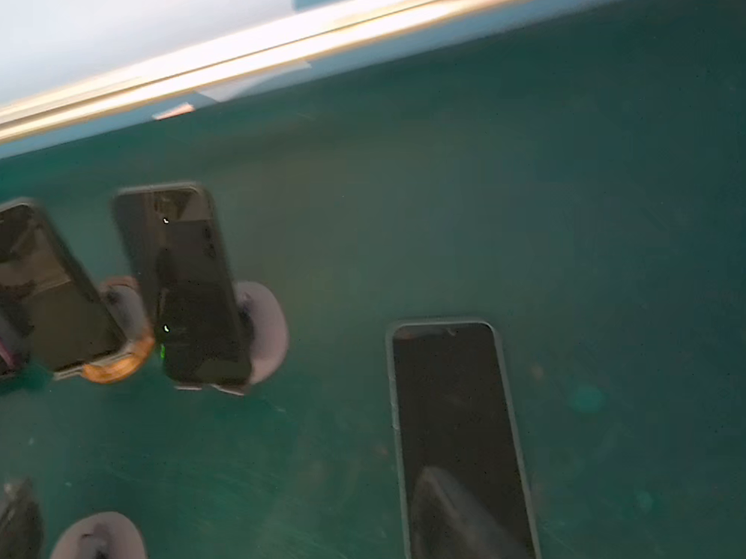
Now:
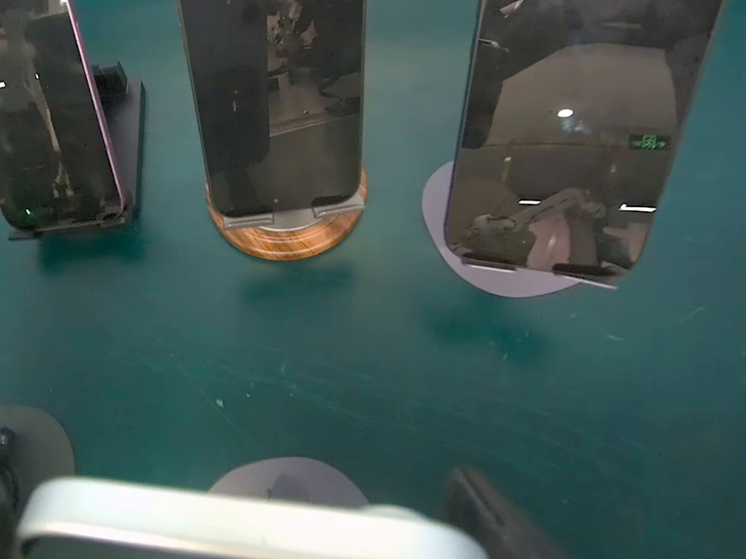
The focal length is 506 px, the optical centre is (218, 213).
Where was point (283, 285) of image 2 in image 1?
[108, 400]
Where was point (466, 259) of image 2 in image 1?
[179, 382]
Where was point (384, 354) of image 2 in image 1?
[158, 438]
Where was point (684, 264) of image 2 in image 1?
[326, 355]
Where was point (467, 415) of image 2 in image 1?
[196, 472]
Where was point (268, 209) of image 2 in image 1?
[72, 365]
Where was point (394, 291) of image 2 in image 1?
[168, 395]
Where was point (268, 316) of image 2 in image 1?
[98, 422]
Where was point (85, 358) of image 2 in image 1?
out of view
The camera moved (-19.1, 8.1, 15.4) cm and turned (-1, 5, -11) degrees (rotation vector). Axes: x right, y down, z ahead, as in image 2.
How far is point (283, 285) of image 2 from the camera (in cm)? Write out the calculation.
Same point in image 1: (108, 400)
Lens distortion: small, but non-square pixels can throw off triangulation
Depth by eye: about 26.8 cm
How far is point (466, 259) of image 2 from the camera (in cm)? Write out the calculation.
Same point in image 1: (179, 382)
Lens distortion: small, but non-square pixels can throw off triangulation
Depth by eye: about 21.9 cm
